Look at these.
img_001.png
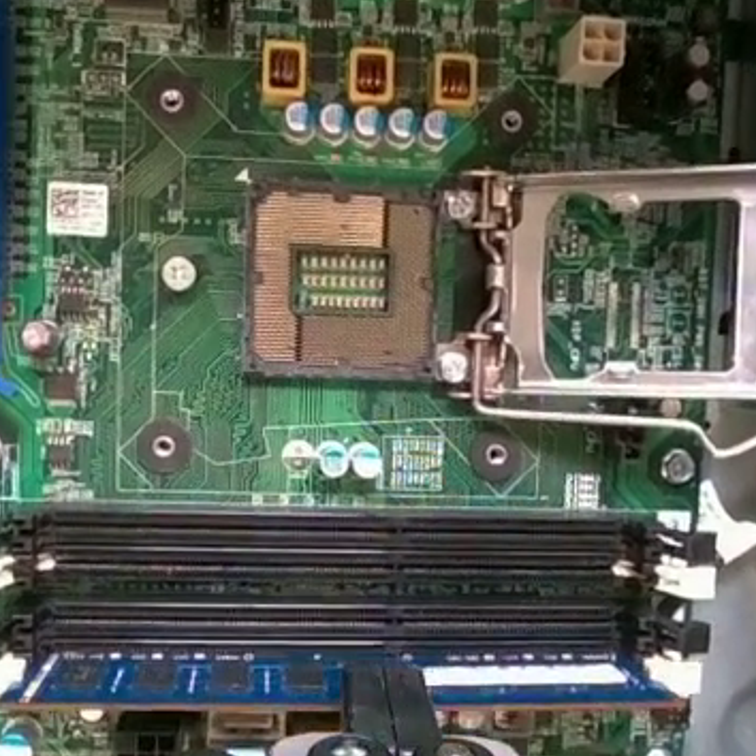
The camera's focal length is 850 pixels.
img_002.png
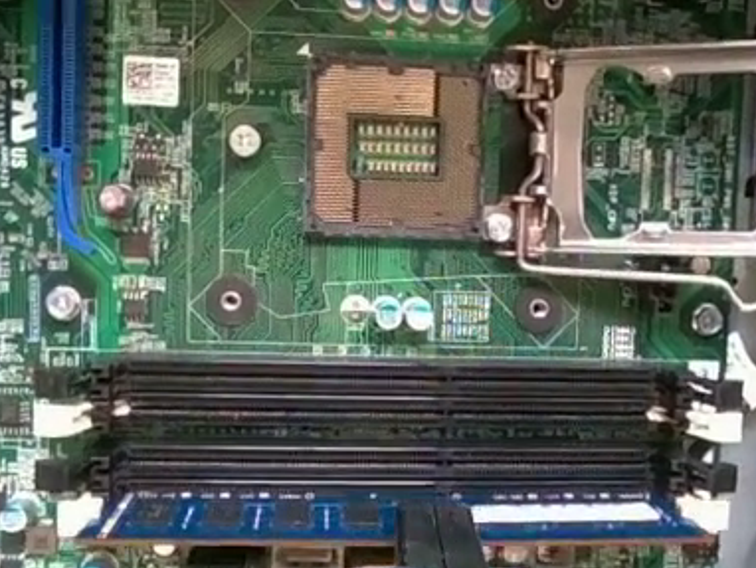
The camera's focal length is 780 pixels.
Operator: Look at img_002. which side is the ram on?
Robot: left
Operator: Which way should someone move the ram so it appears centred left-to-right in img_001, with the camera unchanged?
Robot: right
